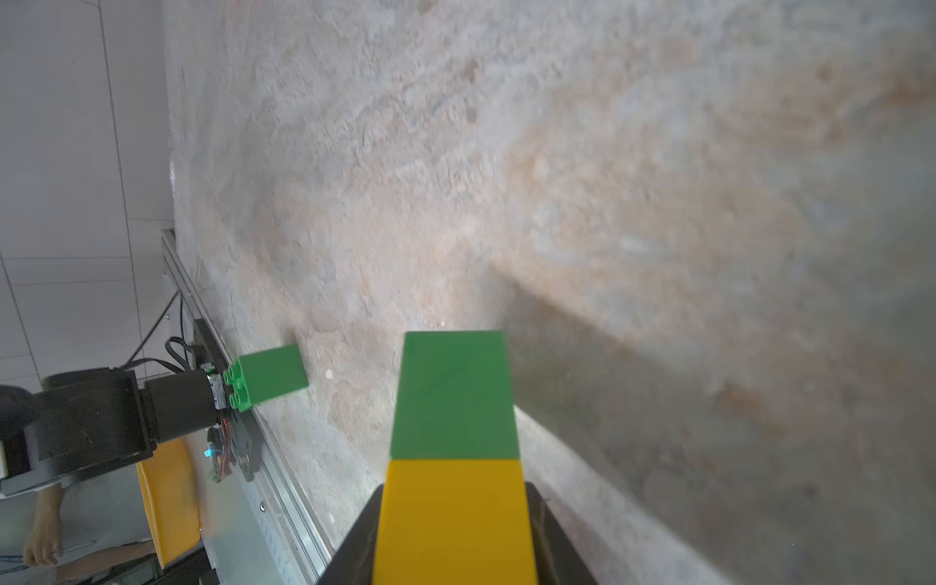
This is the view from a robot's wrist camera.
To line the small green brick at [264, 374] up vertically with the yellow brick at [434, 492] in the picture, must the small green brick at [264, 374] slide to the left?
no
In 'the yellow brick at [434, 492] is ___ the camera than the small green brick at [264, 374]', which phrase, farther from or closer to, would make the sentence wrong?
farther from
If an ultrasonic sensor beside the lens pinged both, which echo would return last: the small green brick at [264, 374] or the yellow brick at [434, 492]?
the small green brick
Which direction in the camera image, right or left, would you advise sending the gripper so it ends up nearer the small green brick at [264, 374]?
left
